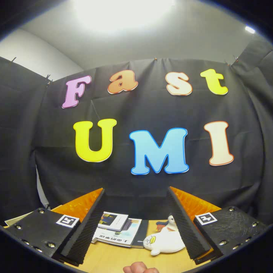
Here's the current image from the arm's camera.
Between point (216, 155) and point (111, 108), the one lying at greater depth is point (111, 108).
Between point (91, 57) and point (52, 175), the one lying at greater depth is point (91, 57).
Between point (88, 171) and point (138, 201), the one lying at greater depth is point (88, 171).
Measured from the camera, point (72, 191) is seventy-five centimetres away.
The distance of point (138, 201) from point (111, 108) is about seventy-two centimetres.
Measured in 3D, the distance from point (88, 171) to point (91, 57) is two hundred fifty-nine centimetres.
